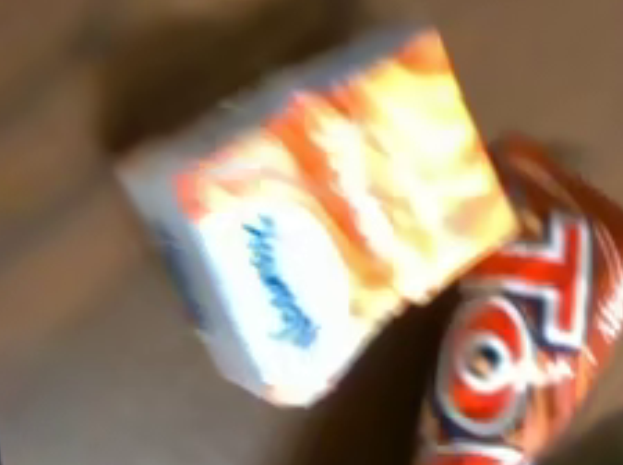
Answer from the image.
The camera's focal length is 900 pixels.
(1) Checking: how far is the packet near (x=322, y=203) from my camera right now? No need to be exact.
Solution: 18 centimeters.
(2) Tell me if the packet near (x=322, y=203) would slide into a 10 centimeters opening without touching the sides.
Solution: Yes.
